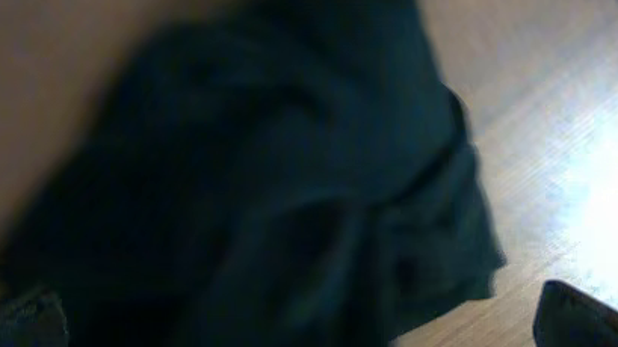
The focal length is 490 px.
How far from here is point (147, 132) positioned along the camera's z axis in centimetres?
24.1

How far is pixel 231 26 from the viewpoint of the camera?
233mm

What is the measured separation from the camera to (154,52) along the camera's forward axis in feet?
0.848

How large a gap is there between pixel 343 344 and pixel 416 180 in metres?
0.084

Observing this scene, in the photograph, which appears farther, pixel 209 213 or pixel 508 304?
pixel 508 304

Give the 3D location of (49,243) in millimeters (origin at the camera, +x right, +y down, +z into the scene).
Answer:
(-136, 37, 258)

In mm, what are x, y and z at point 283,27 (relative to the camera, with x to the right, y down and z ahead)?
(-12, -67, 222)

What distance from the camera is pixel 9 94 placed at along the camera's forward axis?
10.34 inches

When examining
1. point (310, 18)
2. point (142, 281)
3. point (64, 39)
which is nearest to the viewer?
point (310, 18)

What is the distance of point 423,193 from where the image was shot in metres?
0.221

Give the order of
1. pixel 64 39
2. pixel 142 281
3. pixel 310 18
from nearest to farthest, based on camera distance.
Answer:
pixel 310 18 → pixel 142 281 → pixel 64 39

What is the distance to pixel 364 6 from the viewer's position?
214mm

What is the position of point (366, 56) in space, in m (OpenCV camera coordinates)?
(0.025, -0.052, 0.213)

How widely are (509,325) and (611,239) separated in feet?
0.234

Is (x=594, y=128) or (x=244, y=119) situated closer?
(x=244, y=119)

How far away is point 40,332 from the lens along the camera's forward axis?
0.088 metres

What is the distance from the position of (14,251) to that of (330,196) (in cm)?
17.9

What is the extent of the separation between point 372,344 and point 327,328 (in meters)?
0.023

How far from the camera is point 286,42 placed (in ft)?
0.724

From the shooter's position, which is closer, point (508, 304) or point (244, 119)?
point (244, 119)

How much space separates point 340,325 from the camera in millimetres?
232

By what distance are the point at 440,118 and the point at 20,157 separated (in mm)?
222

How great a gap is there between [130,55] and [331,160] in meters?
0.128
